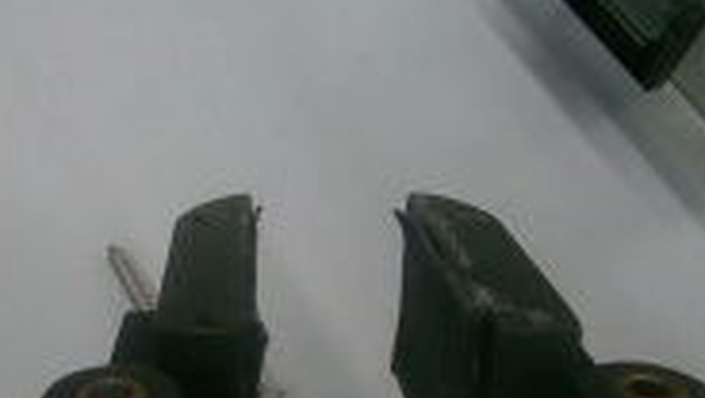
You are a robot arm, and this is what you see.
Query: Less than 2.8 inches between the lens and the screw seen at (132, 277)? Write 1 for yes and 0 for no.
Result: 0
Query: The spot at pixel (400, 193) to the screw seen at (132, 277), how far? Use inches. Answer in a sentence.
Result: The vector from the spot at pixel (400, 193) to the screw seen at (132, 277) has a length of 2.0 inches.
Query: What's the length of the vector from the spot at pixel (9, 197) to the spot at pixel (477, 135)? Use inches. Answer in a sentence.
Result: The actual distance between the spot at pixel (9, 197) and the spot at pixel (477, 135) is close to 3.4 inches.
